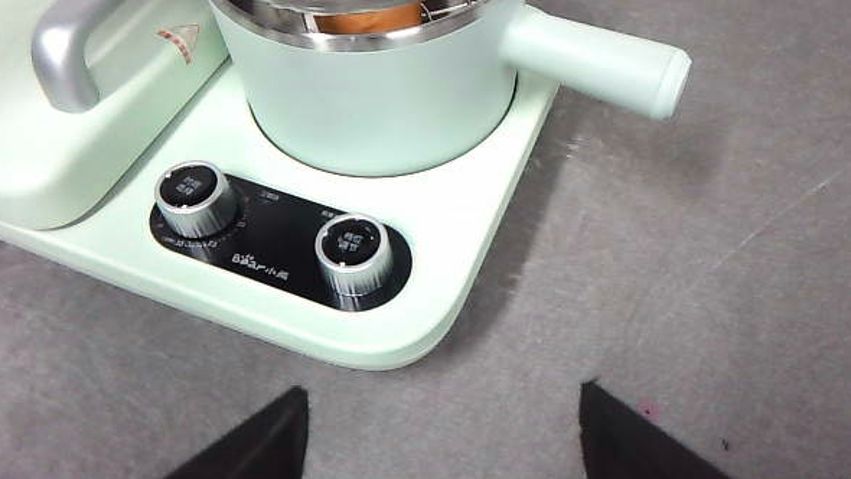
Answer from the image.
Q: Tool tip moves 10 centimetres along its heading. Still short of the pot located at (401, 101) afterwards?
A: Yes
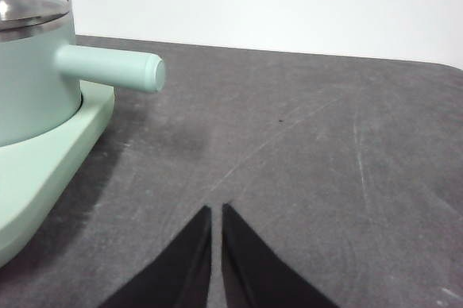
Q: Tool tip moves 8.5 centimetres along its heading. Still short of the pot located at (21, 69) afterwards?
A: Yes
